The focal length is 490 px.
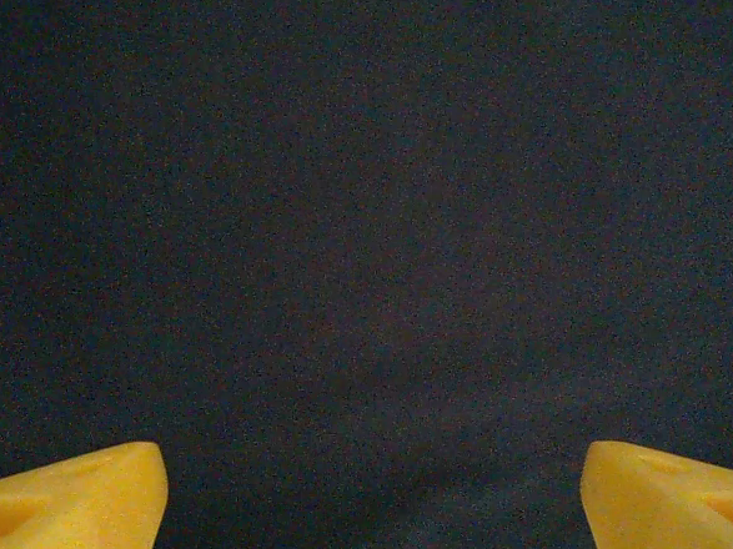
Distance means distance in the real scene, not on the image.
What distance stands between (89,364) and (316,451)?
0.261ft

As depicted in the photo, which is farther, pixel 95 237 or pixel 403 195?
pixel 403 195

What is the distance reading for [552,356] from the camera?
0.192 meters

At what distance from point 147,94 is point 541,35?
0.134 m

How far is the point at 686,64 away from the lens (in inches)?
7.56

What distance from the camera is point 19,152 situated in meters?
0.139

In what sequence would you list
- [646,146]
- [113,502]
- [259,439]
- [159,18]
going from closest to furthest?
[113,502]
[159,18]
[259,439]
[646,146]

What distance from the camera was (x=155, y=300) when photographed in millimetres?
154

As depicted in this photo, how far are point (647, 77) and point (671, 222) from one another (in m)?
0.058

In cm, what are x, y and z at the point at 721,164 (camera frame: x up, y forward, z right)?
(4.6, 20.3, 14.8)

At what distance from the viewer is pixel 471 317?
0.182m

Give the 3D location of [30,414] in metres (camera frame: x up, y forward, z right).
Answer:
(-0.043, 0.148, -0.103)

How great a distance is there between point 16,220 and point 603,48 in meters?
0.205

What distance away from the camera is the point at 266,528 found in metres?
0.171

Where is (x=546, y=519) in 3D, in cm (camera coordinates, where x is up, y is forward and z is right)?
(-10.3, 20.1, 7.5)

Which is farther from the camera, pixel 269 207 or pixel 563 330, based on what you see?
pixel 563 330

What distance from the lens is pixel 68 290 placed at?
5.79 inches

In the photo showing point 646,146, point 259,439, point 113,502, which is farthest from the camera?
point 646,146

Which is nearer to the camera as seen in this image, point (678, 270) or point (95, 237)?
point (95, 237)

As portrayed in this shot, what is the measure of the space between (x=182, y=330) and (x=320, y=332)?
0.044m

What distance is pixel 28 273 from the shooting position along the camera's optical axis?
0.144 m

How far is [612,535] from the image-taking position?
82 millimetres

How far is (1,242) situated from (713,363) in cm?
27.5
